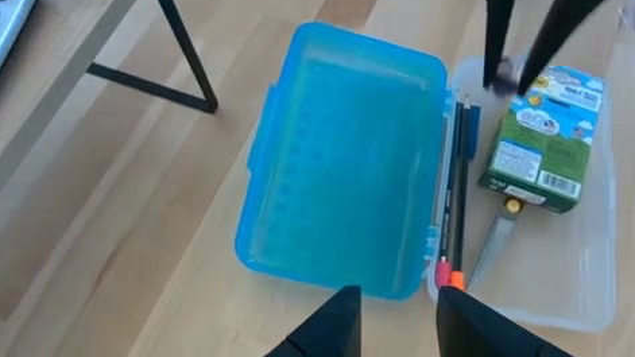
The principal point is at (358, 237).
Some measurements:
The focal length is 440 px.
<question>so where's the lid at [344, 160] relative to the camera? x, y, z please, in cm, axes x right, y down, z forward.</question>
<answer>[-1.2, -6.3, 36.1]</answer>
